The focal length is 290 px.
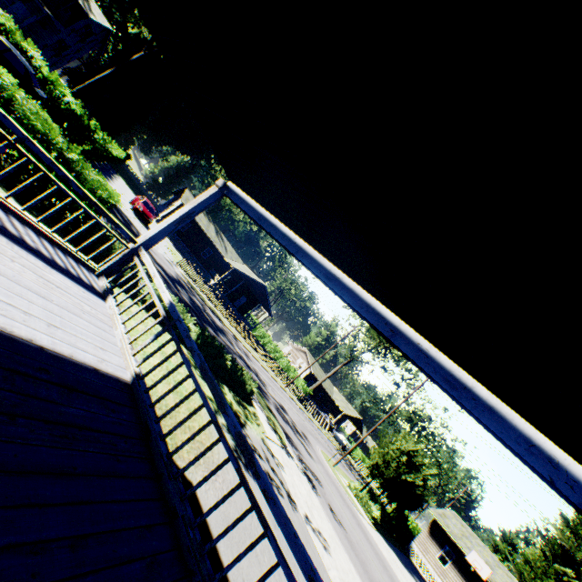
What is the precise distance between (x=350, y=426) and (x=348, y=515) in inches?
2698

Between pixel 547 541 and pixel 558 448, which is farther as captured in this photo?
pixel 547 541

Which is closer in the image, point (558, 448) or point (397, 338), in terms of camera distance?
point (558, 448)

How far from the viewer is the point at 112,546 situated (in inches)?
94.5

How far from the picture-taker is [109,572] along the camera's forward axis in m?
2.24

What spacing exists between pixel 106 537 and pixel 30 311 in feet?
8.73

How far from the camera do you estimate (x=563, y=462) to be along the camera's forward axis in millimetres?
2600

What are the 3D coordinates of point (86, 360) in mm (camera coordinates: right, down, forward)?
(-2673, 911, 3811)

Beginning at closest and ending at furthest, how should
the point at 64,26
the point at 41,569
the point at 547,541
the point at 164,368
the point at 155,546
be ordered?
the point at 41,569, the point at 155,546, the point at 164,368, the point at 64,26, the point at 547,541

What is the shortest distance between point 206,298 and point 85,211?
24.0 meters

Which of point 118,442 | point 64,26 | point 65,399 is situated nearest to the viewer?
point 65,399

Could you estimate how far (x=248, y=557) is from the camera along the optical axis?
223 inches

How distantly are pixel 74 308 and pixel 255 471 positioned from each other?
11.7ft

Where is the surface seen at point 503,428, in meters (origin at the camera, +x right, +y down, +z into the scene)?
(2.08, 1.35, 2.85)

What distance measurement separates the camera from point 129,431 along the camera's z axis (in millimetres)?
3582

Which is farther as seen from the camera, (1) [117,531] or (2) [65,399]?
(2) [65,399]

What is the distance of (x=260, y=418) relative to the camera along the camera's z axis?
1389cm

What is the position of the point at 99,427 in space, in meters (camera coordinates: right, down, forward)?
(-2.10, 1.50, 3.19)

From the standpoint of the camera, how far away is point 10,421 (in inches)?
93.7

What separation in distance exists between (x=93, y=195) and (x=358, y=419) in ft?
212

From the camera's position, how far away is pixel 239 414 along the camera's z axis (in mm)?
11781

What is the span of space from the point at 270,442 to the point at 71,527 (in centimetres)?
1173

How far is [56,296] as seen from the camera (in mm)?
4242
